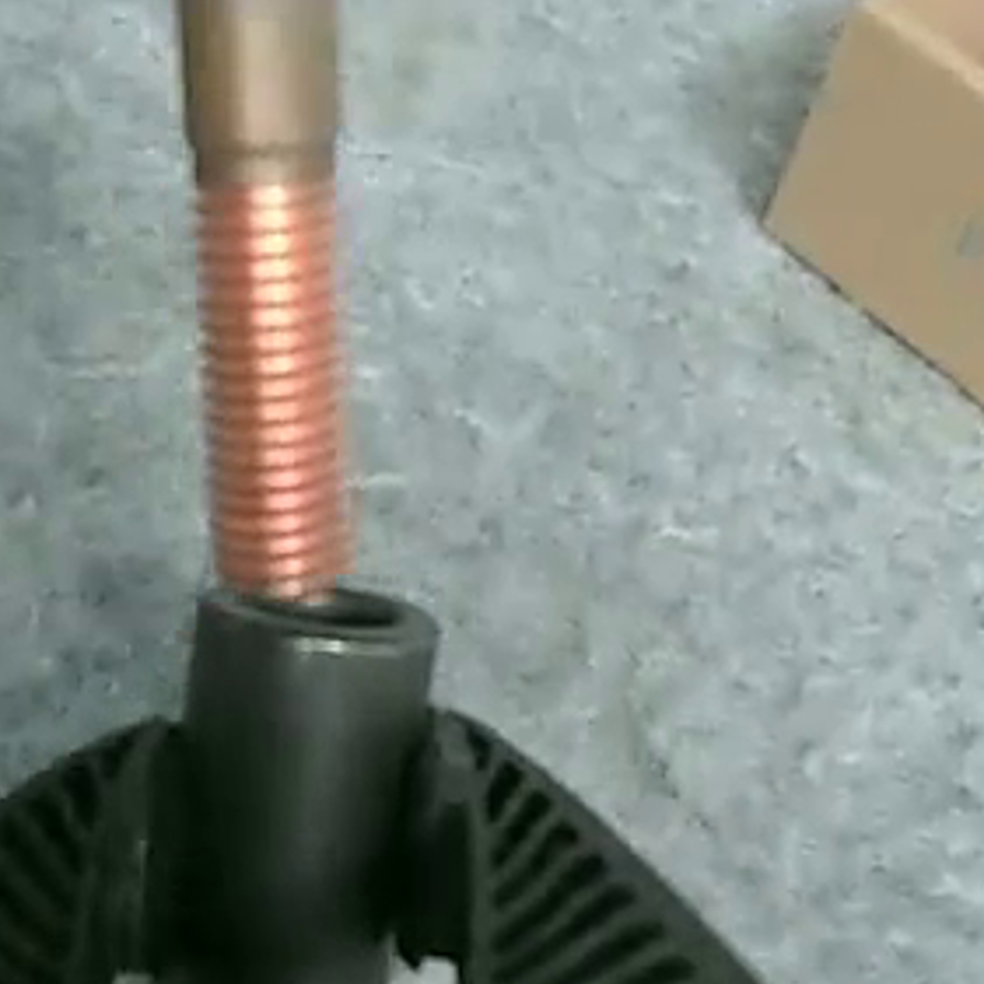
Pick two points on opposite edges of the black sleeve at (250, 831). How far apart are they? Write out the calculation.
Actual size ≈ 1.9 cm
Opposite edges: (151, 814), (399, 857)
Size in the image = √((399 − 151)² + (857 − 814)²) = 252 px
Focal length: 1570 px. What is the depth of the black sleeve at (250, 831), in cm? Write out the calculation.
Depth = focal length × actual size ÷ size in the image = 1570 × 1.9 ÷ 252 = 11.8 cm
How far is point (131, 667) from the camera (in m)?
0.21
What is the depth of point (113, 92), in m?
0.28
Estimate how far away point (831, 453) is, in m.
0.26
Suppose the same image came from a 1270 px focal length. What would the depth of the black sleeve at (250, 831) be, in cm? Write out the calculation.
Depth = focal length × actual size ÷ size in the image = 1270 × 1.9 ÷ 252 = 9.6 cm
